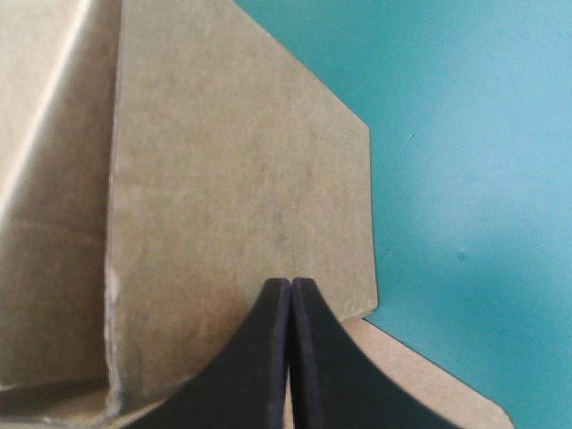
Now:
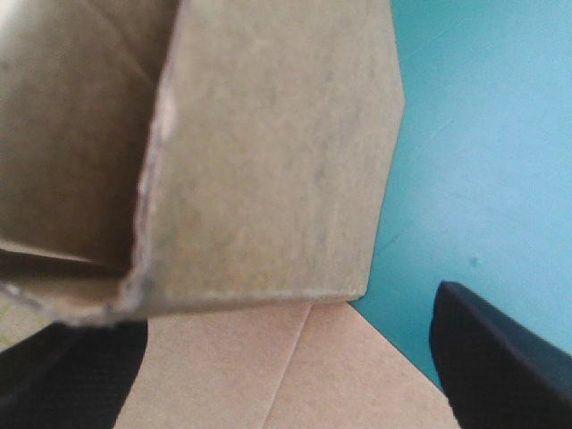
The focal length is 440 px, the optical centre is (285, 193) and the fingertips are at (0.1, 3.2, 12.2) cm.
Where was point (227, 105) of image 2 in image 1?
[162, 250]
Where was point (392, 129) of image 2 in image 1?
[360, 157]
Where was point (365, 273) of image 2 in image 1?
[370, 288]
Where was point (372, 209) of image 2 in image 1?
[358, 233]
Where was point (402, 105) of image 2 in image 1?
[365, 131]
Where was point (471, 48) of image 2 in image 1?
[418, 66]
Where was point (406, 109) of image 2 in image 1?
[372, 134]
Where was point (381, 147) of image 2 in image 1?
[350, 179]
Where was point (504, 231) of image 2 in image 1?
[485, 221]
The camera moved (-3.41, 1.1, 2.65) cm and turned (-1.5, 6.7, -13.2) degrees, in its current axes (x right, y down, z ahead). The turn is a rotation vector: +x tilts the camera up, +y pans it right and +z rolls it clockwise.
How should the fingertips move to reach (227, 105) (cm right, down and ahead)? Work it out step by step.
Same point in image 1: (162, 250)
Lens distortion: small
Corrected for the turn = (162, 250) rotated by (1.5, -6.7, 13.2) degrees = (96, 204)
Disparity in x = 96 - 227 = -131 px
Pixels from centre = 96 - 285 = -189 px
Depth = (focal length · move right - pixels from centre · move ahead) / disparity = (440 · (-3.41) - (-189) · 2.65) / (-131) = (-1500.4 - (-500.85)) / (-131) = -999.55 / (-131) = 7.6 cm
Right of the camera = (x - centre x) · depth / focal length = (227 - 285) · 7.6 / 440 = -1.0 cm
Down from the camera = (y - centre y) · depth / focal length = (105 - 193) · 7.6 / 440 = -1.5 cm
Offset = (right, down, depth) - fingertips = (-1.0, -1.5, 7.6) - (0.1, 3.2, 12.2) = (-1.1, -4.7, -4.6) cm
Would the fingertips close on that exact spot? no
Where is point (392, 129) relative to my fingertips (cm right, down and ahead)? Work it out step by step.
Same point in image 1: (360, 157)
Lens distortion: small
Corrected for the turn = (360, 157) rotated by (1.5, -6.7, 13.2) degrees = (316, 158)
Disparity in x = 316 - 392 = -76 px
Pixels from centre = 316 - 285 = 31 px
Depth = (focal length · move right - pixels from centre · move ahead) / disparity = (440 · (-3.41) - 31 · 2.65) / (-76) = (-1500.4 - 82.15) / (-76) = -1582.55 / (-76) = 20.8 cm
Right of the camera = (x - centre x) · depth / focal length = (392 - 285) · 20.8 / 440 = 5.1 cm
Down from the camera = (y - centre y) · depth / focal length = (129 - 193) · 20.8 / 440 = -3.0 cm
Offset = (right, down, depth) - fingertips = (5.1, -3.0, 20.8) - (0.1, 3.2, 12.2) = (5.0, -6.2, 8.6) cm
Would the fingertips close on that exact spot? no
